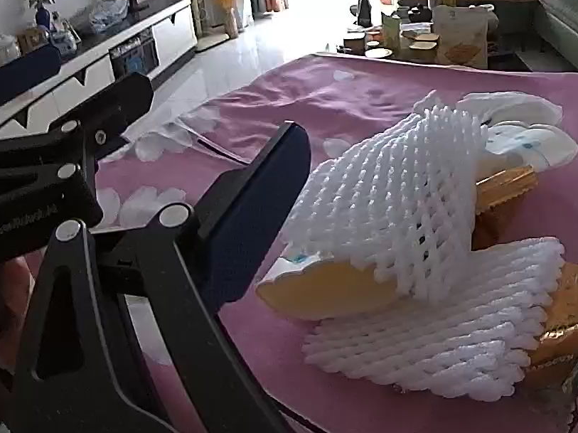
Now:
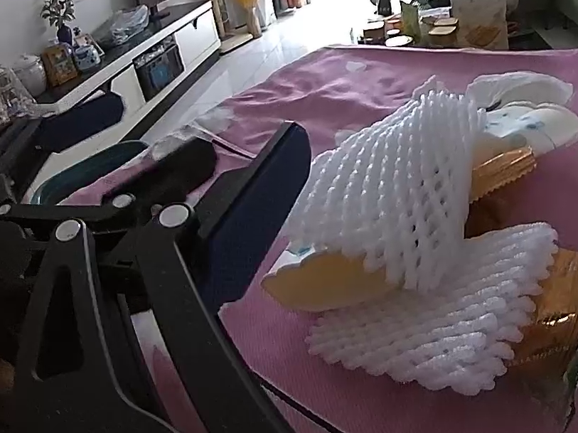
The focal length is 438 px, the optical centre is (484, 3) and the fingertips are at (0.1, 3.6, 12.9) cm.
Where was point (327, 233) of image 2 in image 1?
[334, 242]
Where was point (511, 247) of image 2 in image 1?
[521, 259]
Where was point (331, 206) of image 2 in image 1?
[337, 215]
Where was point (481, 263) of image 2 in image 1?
[491, 275]
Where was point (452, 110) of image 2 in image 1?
[456, 125]
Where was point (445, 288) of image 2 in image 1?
[454, 298]
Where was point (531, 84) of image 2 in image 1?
[522, 104]
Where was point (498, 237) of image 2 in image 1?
[506, 250]
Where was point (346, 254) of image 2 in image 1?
[355, 263]
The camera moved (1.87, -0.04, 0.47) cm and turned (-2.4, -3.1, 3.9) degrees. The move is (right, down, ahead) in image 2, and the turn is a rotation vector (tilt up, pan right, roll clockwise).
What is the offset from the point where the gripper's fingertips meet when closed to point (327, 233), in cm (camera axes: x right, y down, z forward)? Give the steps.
Match in image 1: (334, 242)
Lens distortion: too large to triangulate
Depth ≈ 15.6 cm
Right of the camera ≈ -6.6 cm
Down from the camera ≈ 9.6 cm
Offset = (right, down, depth) − fingertips = (-6.6, 9.6, 15.6) − (0.1, 3.6, 12.9) = (-6.7, 6.0, 2.7) cm
Between the fingers? no
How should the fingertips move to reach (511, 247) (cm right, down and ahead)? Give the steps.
Match in image 1: (521, 259)
Lens distortion: too large to triangulate
Depth ≈ 14.5 cm
Right of the camera ≈ 1.0 cm
Down from the camera ≈ 9.1 cm
Offset = (right, down, depth) − fingertips = (1.0, 9.1, 14.5) − (0.1, 3.6, 12.9) = (0.9, 5.5, 1.6) cm
Between the fingers? no
